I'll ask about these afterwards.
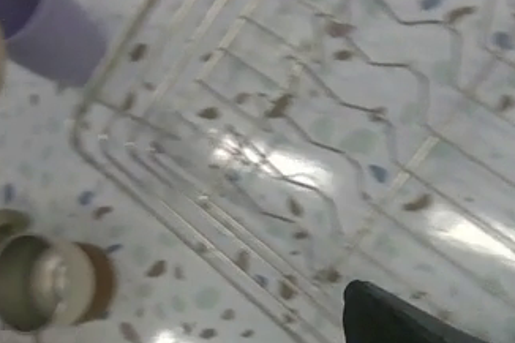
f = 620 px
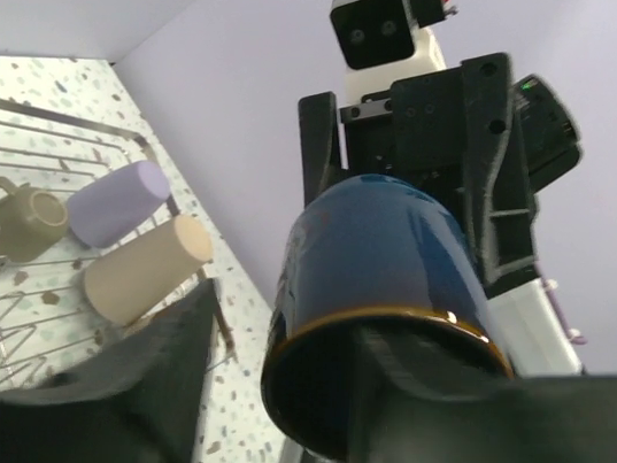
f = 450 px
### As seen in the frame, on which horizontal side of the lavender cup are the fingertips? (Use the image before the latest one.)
right

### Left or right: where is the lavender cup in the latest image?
left

